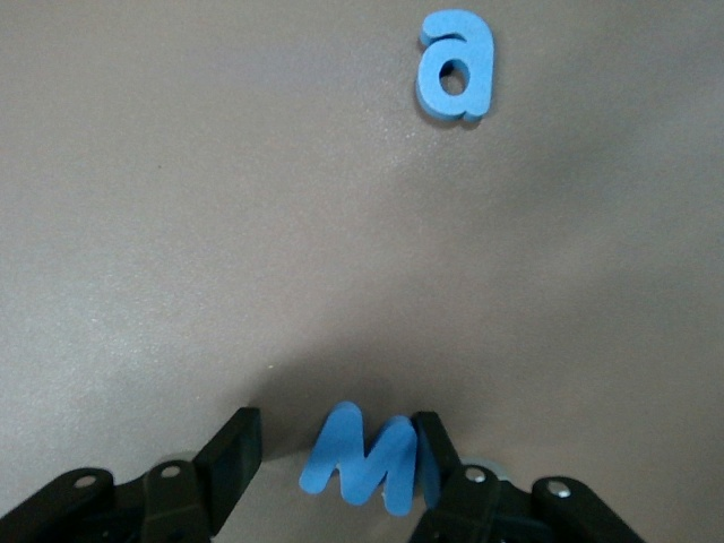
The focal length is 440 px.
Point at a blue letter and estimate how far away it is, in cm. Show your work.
Location: (337, 449)
Endpoints: (316, 444), (414, 469)
Apparent size = √((414 - 316)² + (469 - 444)²) = 101 px
Real size ≈ 3.4 cm
Distance = focal length · real size / apparent size = 440 · 3.4 / 101 = 14.8 cm
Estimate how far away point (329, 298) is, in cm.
14.9
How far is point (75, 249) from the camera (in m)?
0.148
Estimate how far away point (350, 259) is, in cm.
14.9
